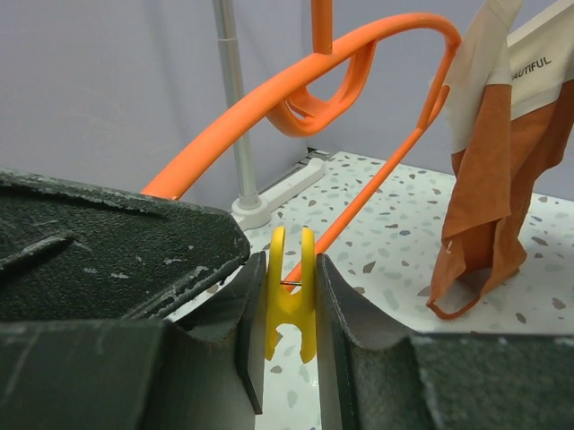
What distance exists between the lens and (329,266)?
0.126 m

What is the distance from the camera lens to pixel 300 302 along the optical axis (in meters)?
0.134

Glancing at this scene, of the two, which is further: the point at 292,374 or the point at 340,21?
the point at 340,21

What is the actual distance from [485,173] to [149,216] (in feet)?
0.838

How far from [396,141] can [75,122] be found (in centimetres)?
51.5

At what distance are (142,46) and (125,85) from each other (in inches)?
2.14

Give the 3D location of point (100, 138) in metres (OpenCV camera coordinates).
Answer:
(-0.237, -0.101, 0.429)

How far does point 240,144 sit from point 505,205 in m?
0.322

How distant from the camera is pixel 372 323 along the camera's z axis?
0.076m

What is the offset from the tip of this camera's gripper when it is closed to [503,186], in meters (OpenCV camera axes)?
(0.157, -0.043, 0.111)

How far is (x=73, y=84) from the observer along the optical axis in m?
0.390

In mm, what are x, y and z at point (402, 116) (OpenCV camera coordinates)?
(193, -186, 629)

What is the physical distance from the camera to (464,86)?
0.771 ft

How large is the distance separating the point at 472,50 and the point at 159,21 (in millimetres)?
390

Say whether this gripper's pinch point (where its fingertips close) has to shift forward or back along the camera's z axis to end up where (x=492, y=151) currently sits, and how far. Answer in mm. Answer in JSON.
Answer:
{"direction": "forward", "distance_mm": 101}

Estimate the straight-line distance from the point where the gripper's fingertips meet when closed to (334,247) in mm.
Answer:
332

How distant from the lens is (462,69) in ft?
0.753

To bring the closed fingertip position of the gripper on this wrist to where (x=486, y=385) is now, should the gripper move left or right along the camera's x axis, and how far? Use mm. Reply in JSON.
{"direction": "right", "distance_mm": 18}

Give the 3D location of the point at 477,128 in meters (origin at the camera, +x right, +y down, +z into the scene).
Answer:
(0.129, -0.065, 0.247)

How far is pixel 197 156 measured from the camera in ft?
0.278

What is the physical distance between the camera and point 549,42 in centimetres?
27.6

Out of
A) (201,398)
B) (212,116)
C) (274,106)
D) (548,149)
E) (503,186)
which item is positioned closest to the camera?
(201,398)

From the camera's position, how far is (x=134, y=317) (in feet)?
0.211

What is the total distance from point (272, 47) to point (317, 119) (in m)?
0.556

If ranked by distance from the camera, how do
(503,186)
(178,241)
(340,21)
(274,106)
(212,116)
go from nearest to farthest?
(178,241) → (274,106) → (503,186) → (212,116) → (340,21)

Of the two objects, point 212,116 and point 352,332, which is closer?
point 352,332

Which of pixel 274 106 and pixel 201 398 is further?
pixel 274 106
